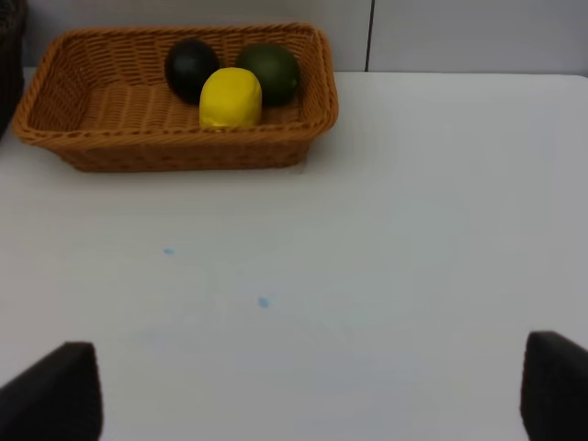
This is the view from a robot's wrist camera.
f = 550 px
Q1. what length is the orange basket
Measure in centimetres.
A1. 29.1

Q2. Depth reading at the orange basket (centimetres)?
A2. 50.5

